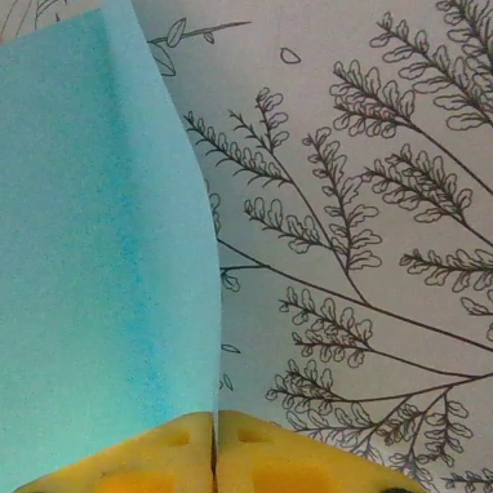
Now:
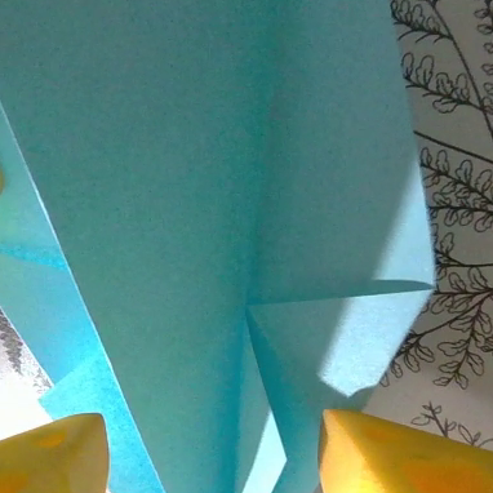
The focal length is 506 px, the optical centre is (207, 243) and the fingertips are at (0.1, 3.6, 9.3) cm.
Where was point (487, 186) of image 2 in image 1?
[351, 323]
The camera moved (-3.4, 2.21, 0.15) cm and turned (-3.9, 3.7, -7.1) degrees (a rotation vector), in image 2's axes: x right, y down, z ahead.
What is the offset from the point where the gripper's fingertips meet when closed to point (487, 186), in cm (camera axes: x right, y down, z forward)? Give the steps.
In image 1: (351, 323)
Lens distortion: small
Without the rotation = (351, 323) rotated by (3.9, -3.7, 7.1) degrees = (307, 302)
Shift in x = 307 - 487 = -180 px
Pixels from centre = 307 - 207 = 100 px
Depth = (focal length * move right - pixels from centre * move ahead) / shift = (506 * (-3.4) - 100 * 0.15) / (-180) = (-1720.4 - 15) / (-180) = -1735.4 / (-180) = 9.6 cm
Right of the camera = (x - centre x) * depth / focal length = (487 - 207) * 9.6 / 506 = 5.3 cm
Down from the camera = (y - centre y) * depth / focal length = (186 - 243) * 9.6 / 506 = -1.1 cm
From the fingertips = (right, down, depth) - fingertips = (5.3, -1.1, 9.6) - (0.1, 3.6, 9.3) = (5.2, -4.7, 0.3) cm
If I closed now, would that point be between the fingertips? no
